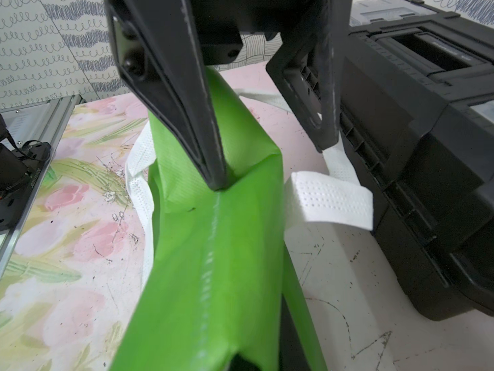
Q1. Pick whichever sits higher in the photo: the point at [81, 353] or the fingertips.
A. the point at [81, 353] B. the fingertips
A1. B.

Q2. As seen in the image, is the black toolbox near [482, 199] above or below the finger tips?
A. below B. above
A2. B.

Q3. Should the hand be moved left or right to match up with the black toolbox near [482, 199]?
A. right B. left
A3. A.

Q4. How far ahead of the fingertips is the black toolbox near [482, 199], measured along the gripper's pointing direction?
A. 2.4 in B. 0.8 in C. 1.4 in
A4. A.

